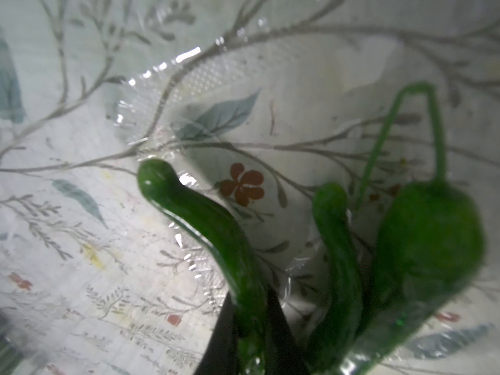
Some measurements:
<question>Q: in the gripper frame, how should the end effector translate to align with the pepper seen at (321, 354)?
(1) 26 mm to the right and 7 mm down
(2) 26 mm to the left and 7 mm down</question>
<answer>1</answer>
